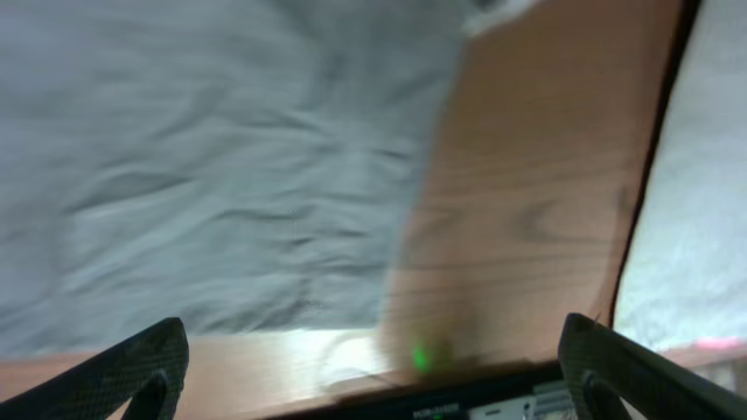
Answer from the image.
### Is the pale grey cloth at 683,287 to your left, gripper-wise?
no

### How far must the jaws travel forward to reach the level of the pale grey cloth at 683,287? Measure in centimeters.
21.2 centimetres

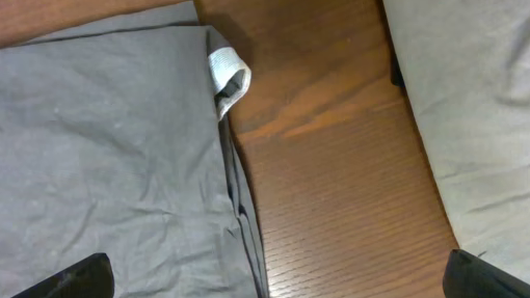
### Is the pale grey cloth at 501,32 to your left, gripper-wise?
no

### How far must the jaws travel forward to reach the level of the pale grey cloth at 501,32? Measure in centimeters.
17.1 centimetres

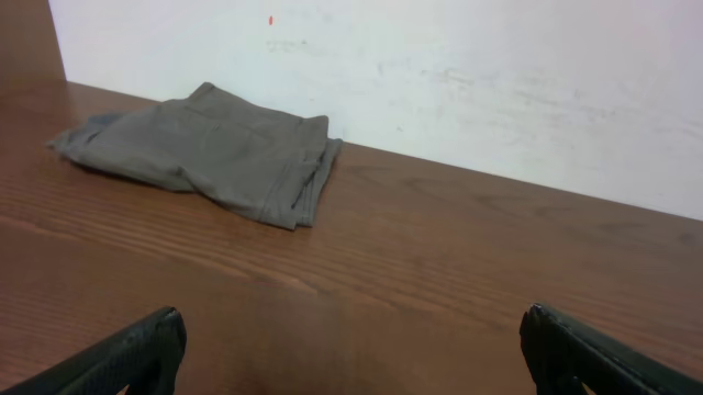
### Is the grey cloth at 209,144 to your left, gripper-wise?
yes

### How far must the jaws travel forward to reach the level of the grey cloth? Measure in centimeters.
34.3 centimetres

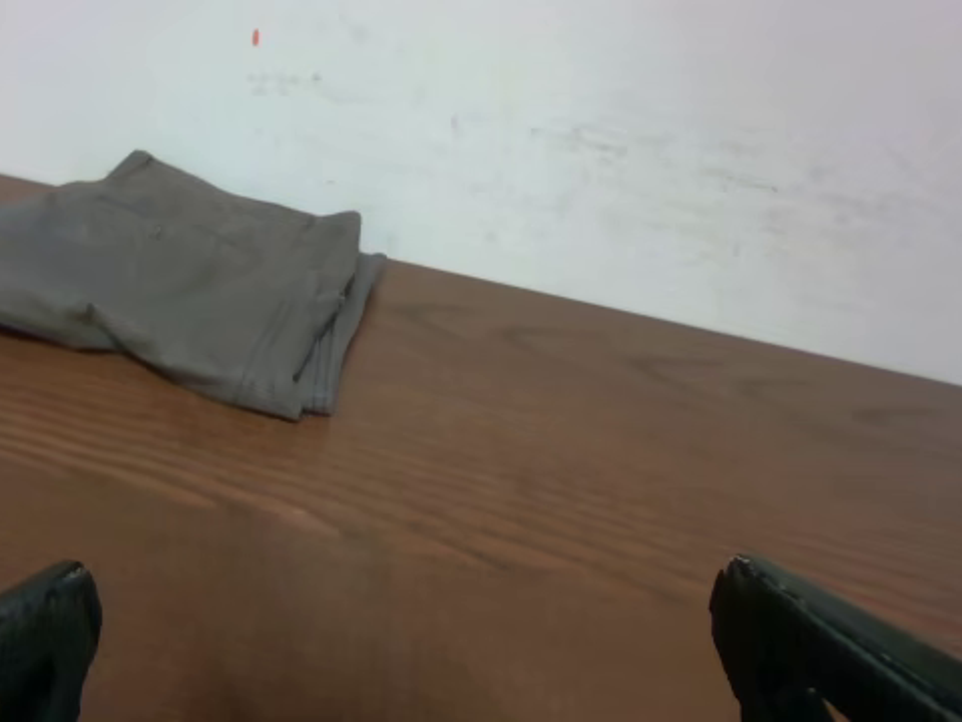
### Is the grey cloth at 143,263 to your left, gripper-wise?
yes

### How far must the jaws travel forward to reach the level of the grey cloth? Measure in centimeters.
34.4 centimetres

